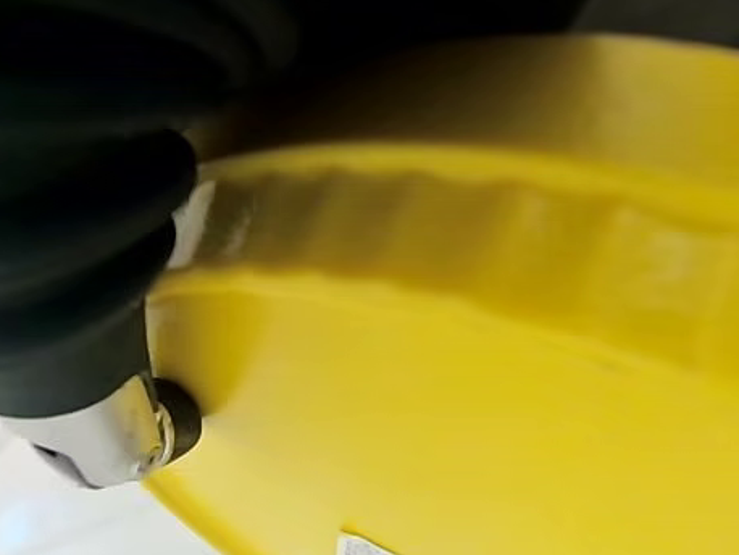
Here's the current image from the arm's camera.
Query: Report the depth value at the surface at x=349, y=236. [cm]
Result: 6.2 centimetres
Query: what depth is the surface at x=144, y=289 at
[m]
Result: 0.066 metres
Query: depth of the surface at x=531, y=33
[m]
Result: 0.070 metres
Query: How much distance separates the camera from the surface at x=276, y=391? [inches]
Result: 4.3 inches
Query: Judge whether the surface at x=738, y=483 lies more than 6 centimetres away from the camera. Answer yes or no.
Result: yes
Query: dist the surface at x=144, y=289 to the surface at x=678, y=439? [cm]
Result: 8.0 centimetres
